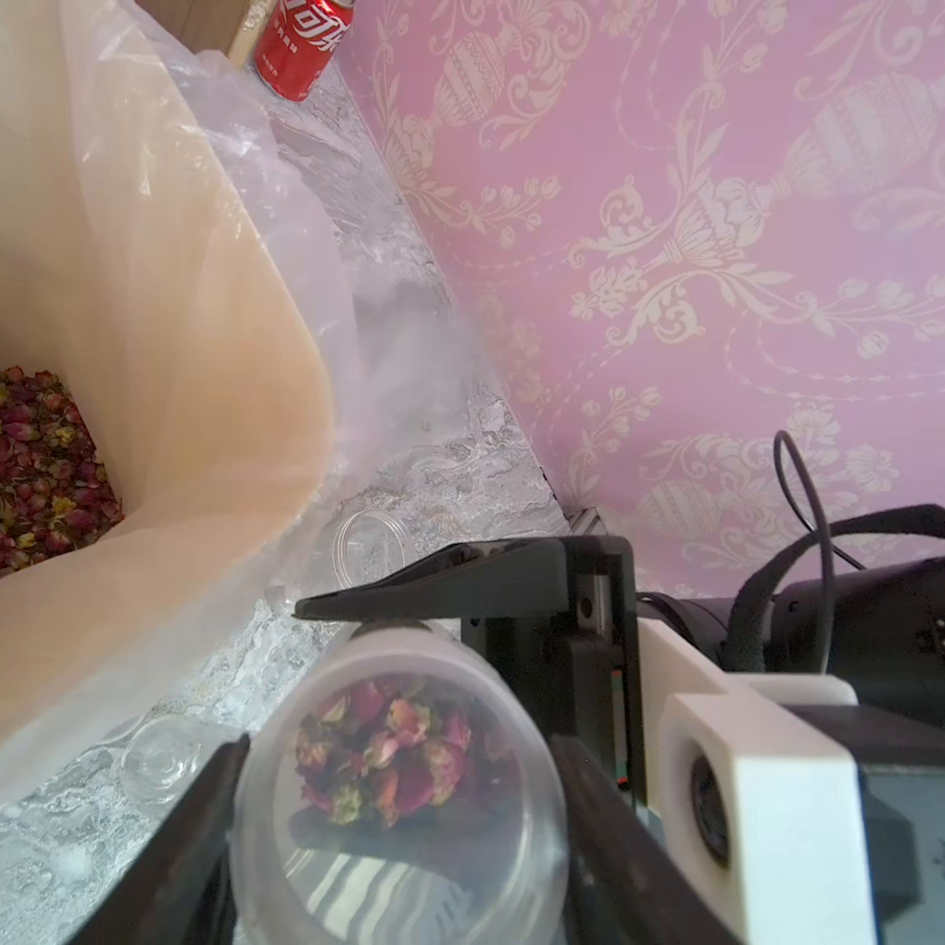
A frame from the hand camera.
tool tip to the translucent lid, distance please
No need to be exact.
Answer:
14 millimeters
